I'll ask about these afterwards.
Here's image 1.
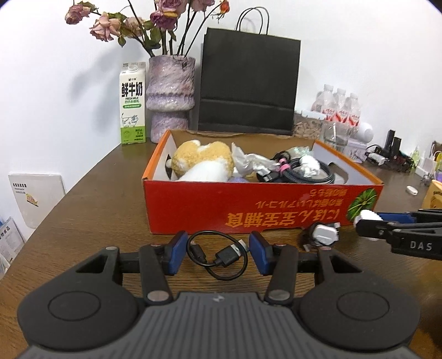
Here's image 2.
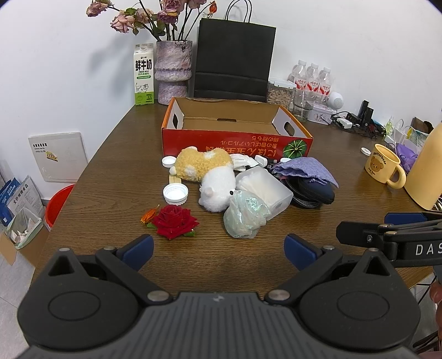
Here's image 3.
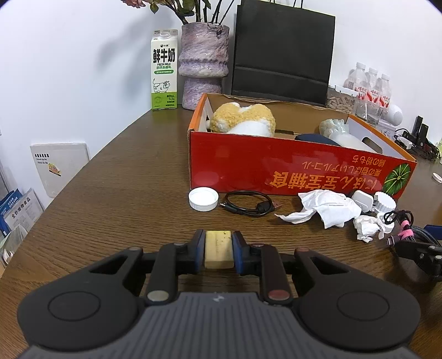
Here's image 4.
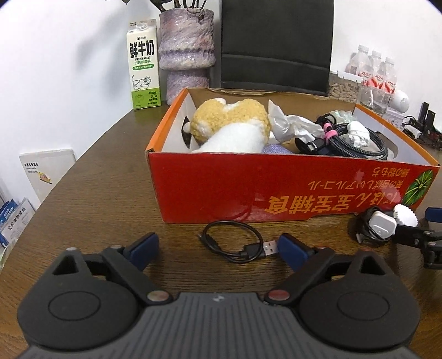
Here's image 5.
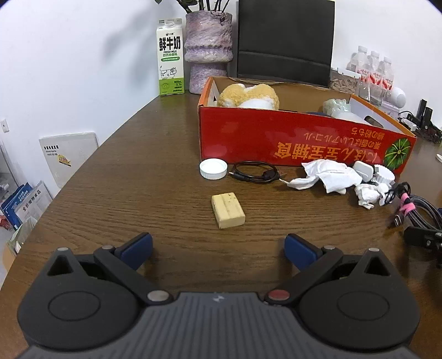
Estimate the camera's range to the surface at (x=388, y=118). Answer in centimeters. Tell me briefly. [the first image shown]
64 centimetres or so.

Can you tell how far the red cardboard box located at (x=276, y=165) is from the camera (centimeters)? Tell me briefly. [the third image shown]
It's 21 centimetres away.

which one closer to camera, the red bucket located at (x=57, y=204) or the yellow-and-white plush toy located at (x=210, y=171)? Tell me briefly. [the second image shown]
Closer: the yellow-and-white plush toy

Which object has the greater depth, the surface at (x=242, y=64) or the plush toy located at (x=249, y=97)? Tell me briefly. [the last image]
I'd go with the surface at (x=242, y=64).

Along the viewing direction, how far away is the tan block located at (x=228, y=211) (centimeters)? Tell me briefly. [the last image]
Roughly 17 centimetres from the viewpoint.

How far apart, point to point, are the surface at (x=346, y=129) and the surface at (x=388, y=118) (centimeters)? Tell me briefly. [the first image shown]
roughly 32 centimetres

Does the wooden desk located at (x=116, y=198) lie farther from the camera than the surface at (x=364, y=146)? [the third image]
no

